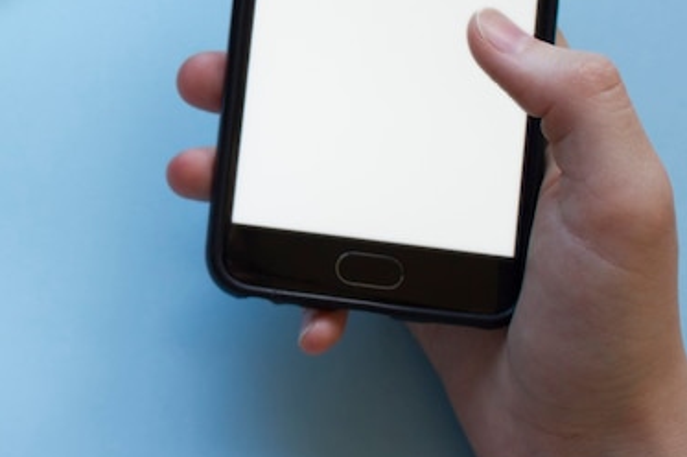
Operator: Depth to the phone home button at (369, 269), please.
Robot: 43.9cm.
